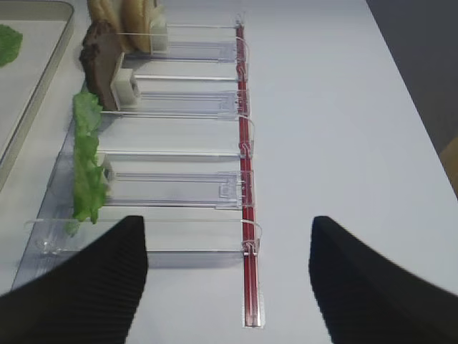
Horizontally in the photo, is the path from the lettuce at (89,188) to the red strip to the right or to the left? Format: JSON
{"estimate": "right"}

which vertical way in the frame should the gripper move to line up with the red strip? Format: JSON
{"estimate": "down"}

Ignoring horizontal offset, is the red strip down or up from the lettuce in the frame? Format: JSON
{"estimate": "down"}

